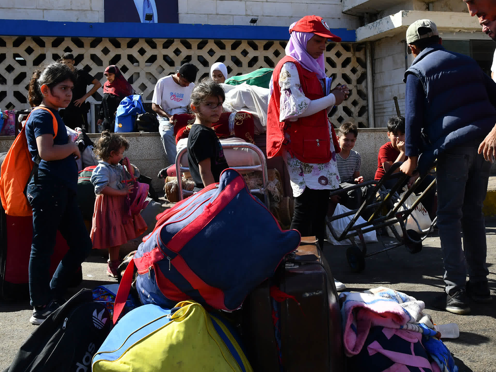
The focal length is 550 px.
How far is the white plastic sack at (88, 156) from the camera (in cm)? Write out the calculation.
Edges: (76, 162), (95, 156)
True span ≈ 20.4 cm
Span in the image = √((95 - 76)² + (162 - 156)²) = 20 px
Distance = focal length · true span / span in the image = 550 · 20.4 / 20 = 561.0 cm
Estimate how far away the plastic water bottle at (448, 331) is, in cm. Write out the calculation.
Edges: (436, 330), (458, 327)
True span ≈ 10.9 cm
Span in the image = √((458 - 436)² + (330 - 327)²) = 22 px
Distance = focal length · true span / span in the image = 550 · 10.9 / 22 = 272.5 cm
